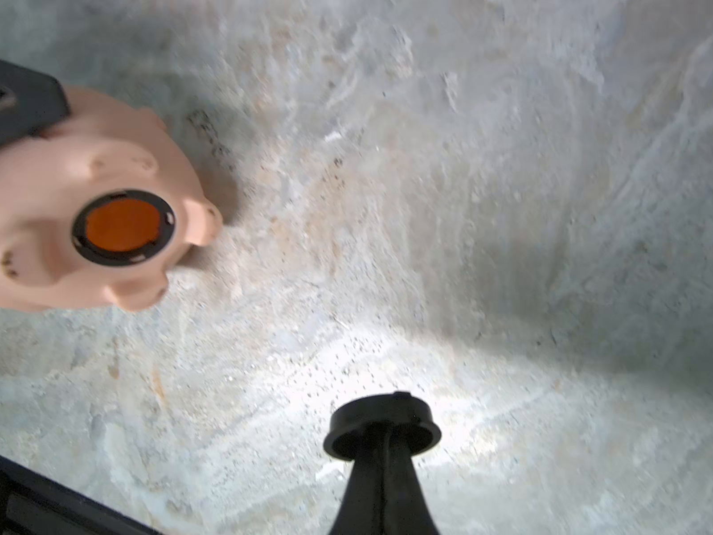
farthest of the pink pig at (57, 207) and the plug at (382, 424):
the pink pig
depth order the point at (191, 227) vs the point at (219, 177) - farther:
the point at (219, 177)
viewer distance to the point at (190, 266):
23cm
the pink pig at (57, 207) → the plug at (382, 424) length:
17cm
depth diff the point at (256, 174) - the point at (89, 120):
7cm
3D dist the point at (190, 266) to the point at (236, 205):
6cm
